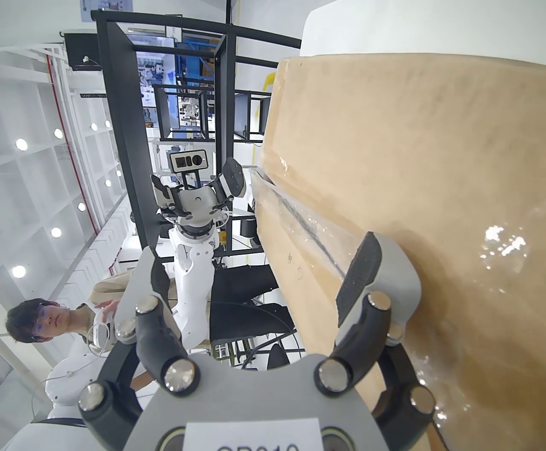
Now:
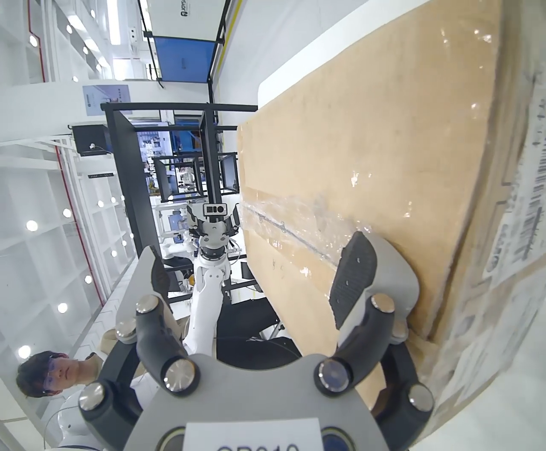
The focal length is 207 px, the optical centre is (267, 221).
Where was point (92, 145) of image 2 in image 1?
[85, 58]
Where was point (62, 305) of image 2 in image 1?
[56, 230]
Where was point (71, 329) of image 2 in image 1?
[64, 252]
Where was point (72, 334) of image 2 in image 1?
[66, 256]
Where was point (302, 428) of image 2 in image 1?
on the gripper
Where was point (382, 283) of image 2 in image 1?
moved
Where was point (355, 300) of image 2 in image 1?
on the gripper
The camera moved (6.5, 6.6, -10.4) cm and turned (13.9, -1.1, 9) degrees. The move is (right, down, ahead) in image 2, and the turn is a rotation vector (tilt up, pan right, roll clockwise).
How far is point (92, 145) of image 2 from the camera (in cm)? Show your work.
In image 1: (85, 58)
Lens distortion: too large to triangulate
Estimated depth ≈ 302.3 cm
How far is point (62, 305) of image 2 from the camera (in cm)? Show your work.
In image 1: (56, 230)
Lens distortion: too large to triangulate
Estimated depth ≈ 379.0 cm
